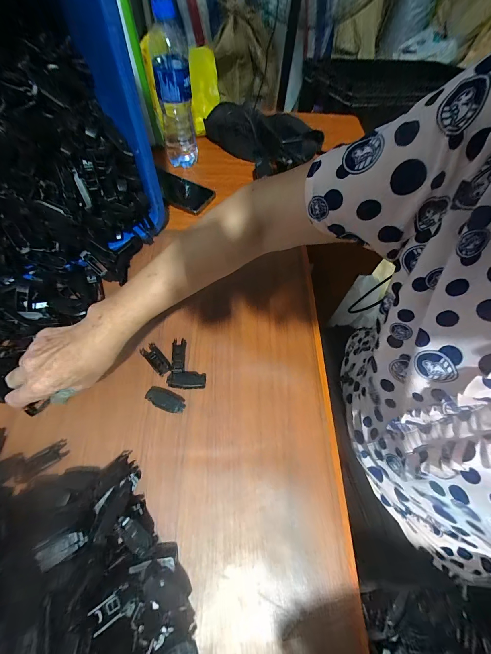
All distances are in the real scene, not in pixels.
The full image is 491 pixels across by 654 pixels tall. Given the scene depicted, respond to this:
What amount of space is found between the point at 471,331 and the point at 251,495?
264 millimetres

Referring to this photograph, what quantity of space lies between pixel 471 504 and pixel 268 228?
1.009ft

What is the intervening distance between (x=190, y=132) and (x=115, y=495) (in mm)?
640

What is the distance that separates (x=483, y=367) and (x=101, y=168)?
499 mm

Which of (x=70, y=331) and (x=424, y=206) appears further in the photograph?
(x=70, y=331)

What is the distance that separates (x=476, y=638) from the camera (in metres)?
0.58

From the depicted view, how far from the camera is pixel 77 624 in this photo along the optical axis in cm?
20.0

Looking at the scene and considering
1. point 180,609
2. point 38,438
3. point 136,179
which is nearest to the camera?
point 180,609

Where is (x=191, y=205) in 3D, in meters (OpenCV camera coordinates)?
(-0.143, -0.316, 0.690)

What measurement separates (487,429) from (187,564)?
0.29m

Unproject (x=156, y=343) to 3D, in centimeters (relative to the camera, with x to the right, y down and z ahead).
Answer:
(-12.7, 2.4, 37.6)

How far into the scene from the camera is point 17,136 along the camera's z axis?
12.61 inches

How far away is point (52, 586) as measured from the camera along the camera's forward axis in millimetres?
210

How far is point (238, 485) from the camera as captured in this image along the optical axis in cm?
30.0

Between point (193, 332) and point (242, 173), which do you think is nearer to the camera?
point (193, 332)

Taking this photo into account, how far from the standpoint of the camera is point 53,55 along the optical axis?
0.34 m

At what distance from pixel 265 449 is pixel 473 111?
34.0cm

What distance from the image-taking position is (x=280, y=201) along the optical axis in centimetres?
26.7

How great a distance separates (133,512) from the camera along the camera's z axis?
26.8 cm

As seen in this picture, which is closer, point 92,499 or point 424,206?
point 424,206

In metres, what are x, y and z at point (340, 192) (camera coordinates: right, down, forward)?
(0.079, -0.113, 0.225)

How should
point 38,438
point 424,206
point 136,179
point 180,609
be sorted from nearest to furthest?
point 424,206 → point 180,609 → point 38,438 → point 136,179

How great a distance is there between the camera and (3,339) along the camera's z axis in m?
0.34
